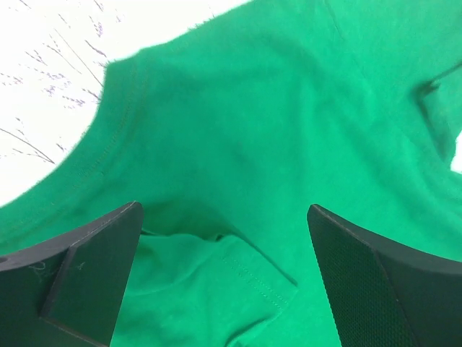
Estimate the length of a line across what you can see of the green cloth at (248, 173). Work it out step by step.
True span ≈ 31.5 cm
Edges: (52, 173), (455, 173)
Apparent span = 455 - 52 = 403 px
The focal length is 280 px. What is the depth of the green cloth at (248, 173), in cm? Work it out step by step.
Depth = focal length × true span / apparent span = 280 × 31.5 / 403 = 21.9 cm
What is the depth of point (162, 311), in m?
0.22
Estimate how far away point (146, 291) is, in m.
0.21
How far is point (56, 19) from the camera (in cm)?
18.6
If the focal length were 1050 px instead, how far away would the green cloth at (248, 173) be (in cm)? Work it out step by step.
Depth = focal length × true span / apparent span = 1050 × 31.5 / 403 = 82.1 cm
